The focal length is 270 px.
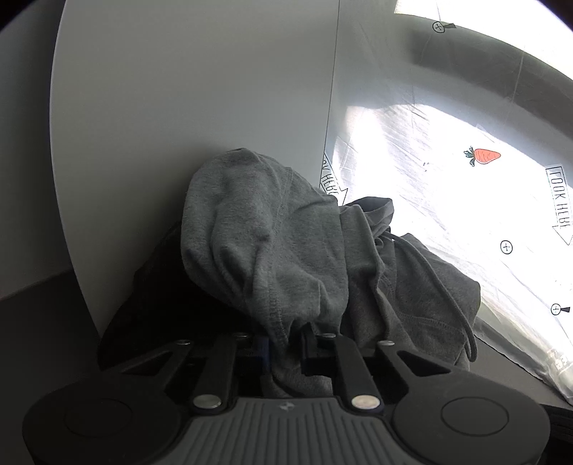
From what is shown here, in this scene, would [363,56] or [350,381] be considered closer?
[350,381]

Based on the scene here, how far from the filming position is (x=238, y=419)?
1.99 inches

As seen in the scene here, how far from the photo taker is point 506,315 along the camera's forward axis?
1.294ft

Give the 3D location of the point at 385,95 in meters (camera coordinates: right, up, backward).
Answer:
(0.175, 0.250, -0.417)

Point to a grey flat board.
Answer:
(197, 89)

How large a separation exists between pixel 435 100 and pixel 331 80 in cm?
20.3

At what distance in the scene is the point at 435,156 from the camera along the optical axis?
16.96 inches

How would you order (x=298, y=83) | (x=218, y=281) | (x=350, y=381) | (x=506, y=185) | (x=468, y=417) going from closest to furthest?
1. (x=468, y=417)
2. (x=350, y=381)
3. (x=218, y=281)
4. (x=298, y=83)
5. (x=506, y=185)

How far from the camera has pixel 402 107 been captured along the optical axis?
1.380 feet

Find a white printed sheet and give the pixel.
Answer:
[448,179]

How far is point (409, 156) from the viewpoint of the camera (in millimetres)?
454

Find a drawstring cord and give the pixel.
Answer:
(444, 288)

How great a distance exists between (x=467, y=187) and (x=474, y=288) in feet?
1.008

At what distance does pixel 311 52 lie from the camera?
0.297 meters

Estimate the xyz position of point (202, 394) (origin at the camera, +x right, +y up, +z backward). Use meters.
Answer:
(-0.023, -0.042, -0.059)

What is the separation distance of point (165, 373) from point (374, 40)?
525 millimetres

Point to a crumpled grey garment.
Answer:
[264,236]

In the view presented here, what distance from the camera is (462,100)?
36.1 cm

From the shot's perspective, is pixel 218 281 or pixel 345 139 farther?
pixel 345 139

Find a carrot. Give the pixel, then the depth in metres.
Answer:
[484, 156], 0.373 metres

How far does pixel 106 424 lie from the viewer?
0.131 feet
